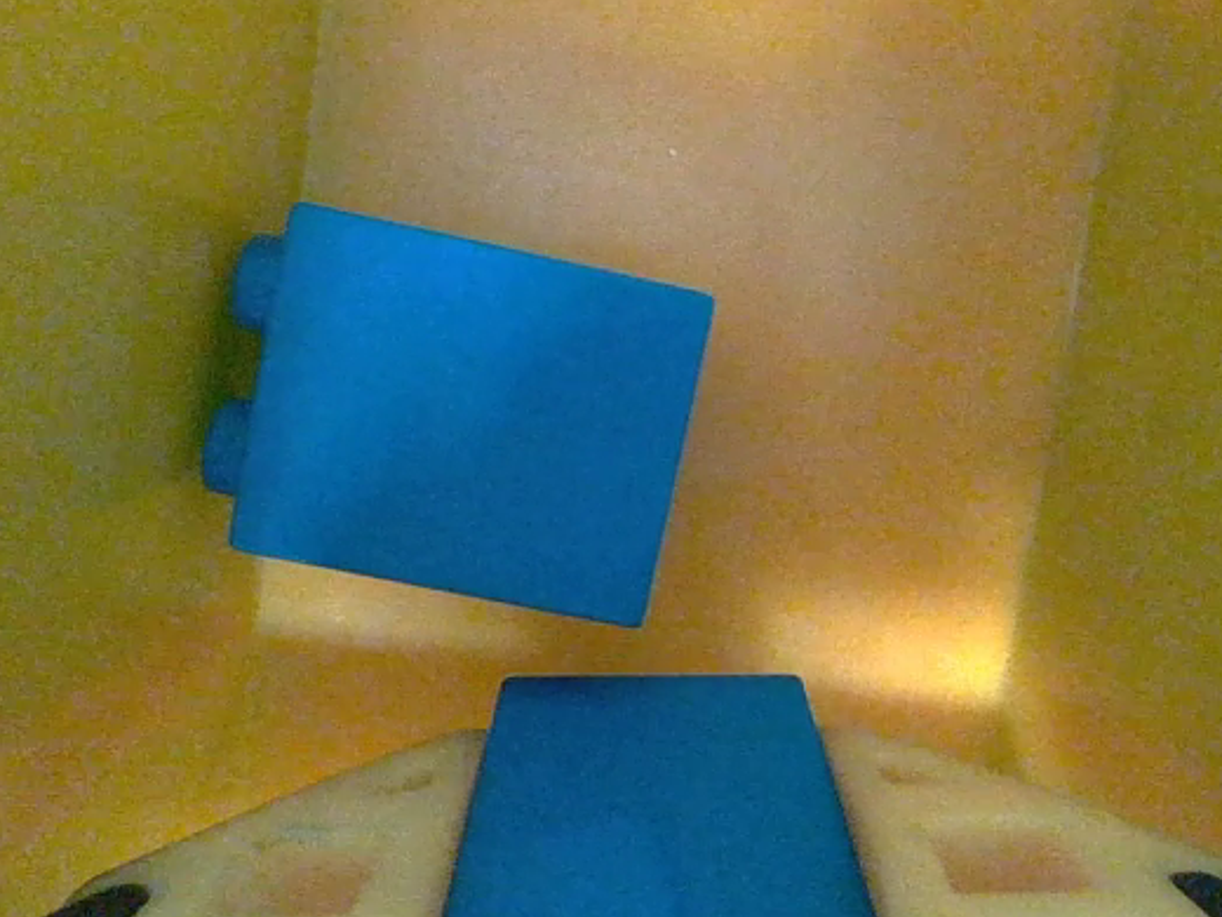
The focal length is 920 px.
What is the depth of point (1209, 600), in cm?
9.0
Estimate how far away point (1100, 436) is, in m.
0.110
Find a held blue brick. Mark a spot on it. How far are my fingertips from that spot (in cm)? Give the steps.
Where the fingertips would meet: pixel (655, 777), depth ≈ 9.3 cm
Held blue brick: pixel (661, 828), depth ≈ 7.3 cm
Forward = object depth - fingertip depth = 7.3 - 9.3 = -2.0 cm
Right of the fingertips ≈ 0.0 cm
Down from the fingertips ≈ -0.4 cm
Straight-line distance = sqrt(forward^2 + right^2 + down^2) = sqrt((-2.0)^2 + 0.0^2 + (-0.4)^2) = 2.0 cm
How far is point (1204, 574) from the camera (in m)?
0.091
